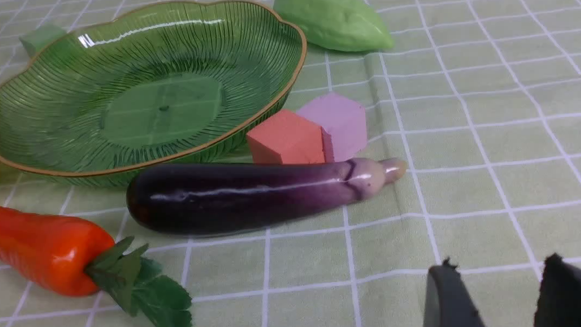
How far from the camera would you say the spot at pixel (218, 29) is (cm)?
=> 47.9 cm
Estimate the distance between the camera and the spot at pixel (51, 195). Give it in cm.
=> 35.9 cm
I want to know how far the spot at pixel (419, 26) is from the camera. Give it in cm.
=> 46.3 cm
